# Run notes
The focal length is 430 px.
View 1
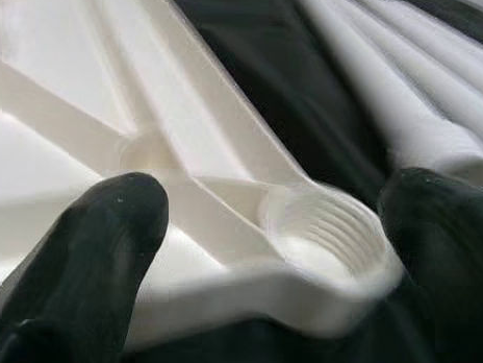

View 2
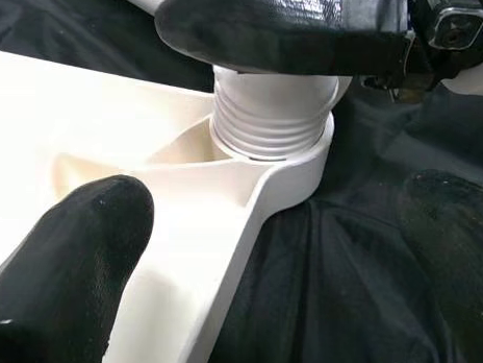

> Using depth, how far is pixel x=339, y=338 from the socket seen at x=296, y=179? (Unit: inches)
2.5 in
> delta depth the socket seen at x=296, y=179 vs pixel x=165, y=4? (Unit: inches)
2.2 in
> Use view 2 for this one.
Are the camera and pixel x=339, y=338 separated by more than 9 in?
no
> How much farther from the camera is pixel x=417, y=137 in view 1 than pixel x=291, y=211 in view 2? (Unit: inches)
2.2 in
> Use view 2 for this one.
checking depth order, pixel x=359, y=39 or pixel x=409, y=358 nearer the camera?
pixel x=359, y=39
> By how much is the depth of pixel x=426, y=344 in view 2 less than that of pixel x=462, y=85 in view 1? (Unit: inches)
7.3 in
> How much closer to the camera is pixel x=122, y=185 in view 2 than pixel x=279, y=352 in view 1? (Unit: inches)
2.7 in
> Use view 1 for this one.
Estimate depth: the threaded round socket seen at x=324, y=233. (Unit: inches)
7.0 in
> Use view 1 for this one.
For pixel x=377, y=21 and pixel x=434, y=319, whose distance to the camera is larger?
pixel x=377, y=21
